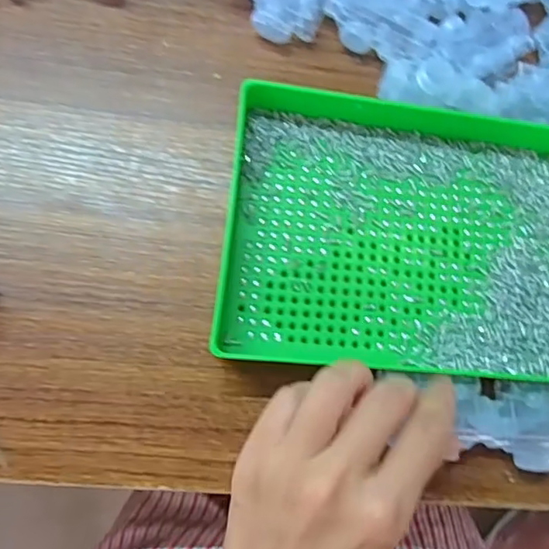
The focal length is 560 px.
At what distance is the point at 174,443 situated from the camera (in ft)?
0.996

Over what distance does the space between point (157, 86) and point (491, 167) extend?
20.6 centimetres

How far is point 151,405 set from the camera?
1.008ft

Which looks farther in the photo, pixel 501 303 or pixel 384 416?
pixel 501 303

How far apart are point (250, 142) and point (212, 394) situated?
14.0 cm

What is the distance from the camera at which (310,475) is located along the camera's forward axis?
0.222 meters

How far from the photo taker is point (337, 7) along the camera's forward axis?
338 mm

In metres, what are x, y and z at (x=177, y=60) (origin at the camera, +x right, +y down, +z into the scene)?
(-0.057, -0.130, 0.343)

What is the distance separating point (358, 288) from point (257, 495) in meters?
0.126

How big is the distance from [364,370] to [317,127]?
0.495 ft

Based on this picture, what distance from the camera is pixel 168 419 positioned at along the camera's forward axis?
12.07 inches

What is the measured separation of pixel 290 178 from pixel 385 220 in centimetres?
6.0

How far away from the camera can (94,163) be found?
0.328m

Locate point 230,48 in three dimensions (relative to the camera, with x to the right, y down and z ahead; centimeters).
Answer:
(-2.6, -14.0, 34.8)

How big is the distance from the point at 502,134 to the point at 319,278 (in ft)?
0.473

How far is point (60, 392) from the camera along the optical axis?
30.5 centimetres

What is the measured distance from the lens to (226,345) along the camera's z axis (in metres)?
0.302

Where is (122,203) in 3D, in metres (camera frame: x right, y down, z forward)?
(-0.084, -0.040, 0.326)

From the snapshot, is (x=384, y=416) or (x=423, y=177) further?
(x=423, y=177)

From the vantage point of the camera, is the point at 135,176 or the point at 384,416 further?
the point at 135,176

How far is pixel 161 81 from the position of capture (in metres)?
0.339
